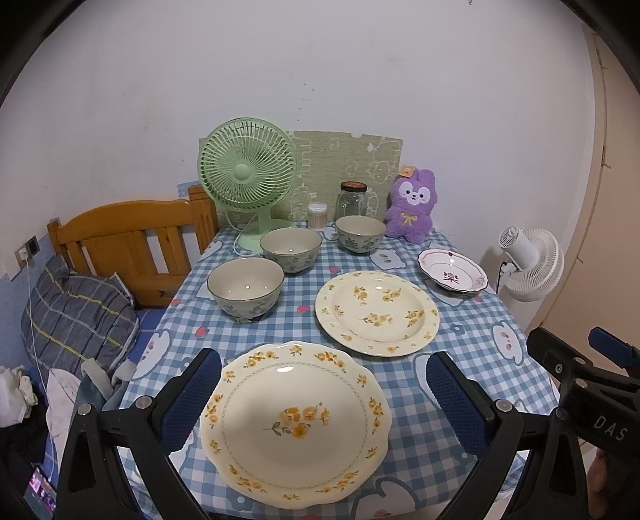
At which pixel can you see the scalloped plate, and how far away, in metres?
(294, 424), 0.253 metres

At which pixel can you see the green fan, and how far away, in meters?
(248, 170), 0.436 meters

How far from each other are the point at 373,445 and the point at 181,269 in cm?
83.5

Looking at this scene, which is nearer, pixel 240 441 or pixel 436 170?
pixel 240 441

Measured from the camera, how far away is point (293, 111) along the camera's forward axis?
55.5cm

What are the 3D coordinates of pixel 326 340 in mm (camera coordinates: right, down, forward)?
(5, 94, 372)

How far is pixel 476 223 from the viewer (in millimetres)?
771

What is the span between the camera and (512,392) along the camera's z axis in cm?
27.2

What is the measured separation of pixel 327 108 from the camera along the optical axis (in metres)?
0.554

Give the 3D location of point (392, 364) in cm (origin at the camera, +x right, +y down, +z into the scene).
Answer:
(10.2, 12.5, 33.8)

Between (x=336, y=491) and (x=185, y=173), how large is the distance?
82.1 cm

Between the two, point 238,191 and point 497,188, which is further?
point 497,188

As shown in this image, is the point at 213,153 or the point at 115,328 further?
the point at 115,328

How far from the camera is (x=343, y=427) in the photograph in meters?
0.249

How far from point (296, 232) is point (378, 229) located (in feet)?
0.677

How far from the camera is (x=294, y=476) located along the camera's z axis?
0.195 metres

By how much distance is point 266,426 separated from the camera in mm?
248

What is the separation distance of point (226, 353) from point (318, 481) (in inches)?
8.94

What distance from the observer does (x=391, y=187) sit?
69.7 centimetres
